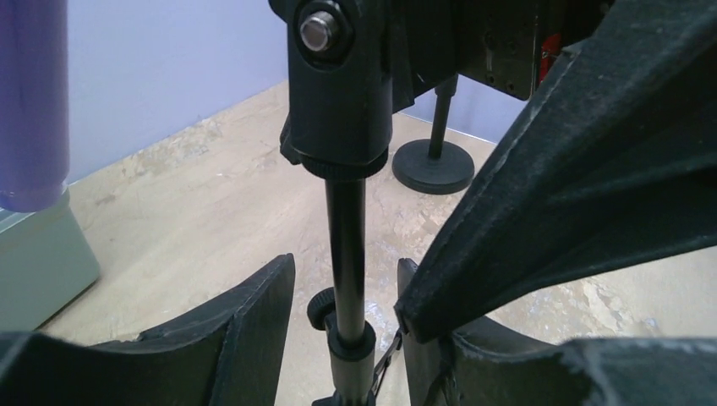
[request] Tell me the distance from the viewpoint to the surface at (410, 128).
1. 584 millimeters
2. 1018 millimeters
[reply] 1
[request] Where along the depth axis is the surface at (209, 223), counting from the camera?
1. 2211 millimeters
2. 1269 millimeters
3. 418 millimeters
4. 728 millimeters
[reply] 3
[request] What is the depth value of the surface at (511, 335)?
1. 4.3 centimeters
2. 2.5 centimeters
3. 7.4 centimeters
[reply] 3
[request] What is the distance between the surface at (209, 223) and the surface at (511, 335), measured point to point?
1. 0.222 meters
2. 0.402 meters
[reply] 2
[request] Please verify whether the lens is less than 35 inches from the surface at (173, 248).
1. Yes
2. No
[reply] 1
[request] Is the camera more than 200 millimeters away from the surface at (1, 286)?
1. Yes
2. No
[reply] 1
